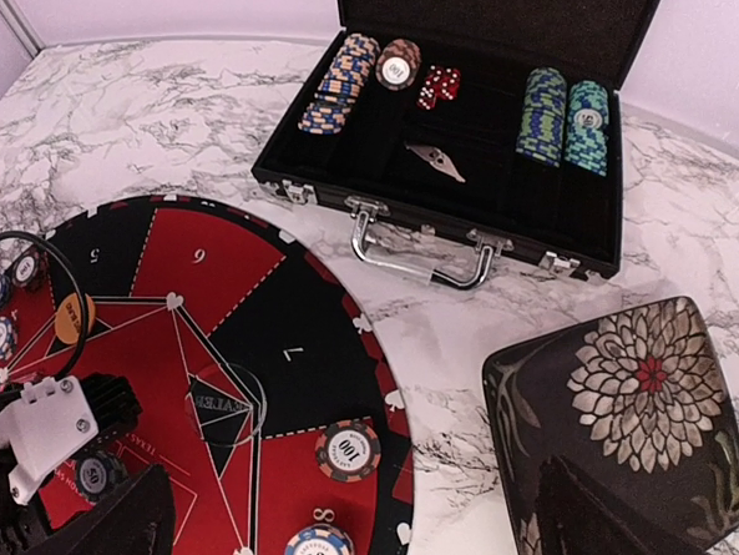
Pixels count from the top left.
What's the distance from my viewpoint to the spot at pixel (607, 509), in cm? About 6.7 cm from the camera.
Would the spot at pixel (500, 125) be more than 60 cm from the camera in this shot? Nope
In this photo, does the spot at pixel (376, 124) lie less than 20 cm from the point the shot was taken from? Nope
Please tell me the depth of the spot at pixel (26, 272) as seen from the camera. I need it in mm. Approximately 326 mm.
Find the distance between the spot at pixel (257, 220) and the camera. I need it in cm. Somewhere near 34.9 cm.
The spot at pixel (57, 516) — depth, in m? 0.250 m.
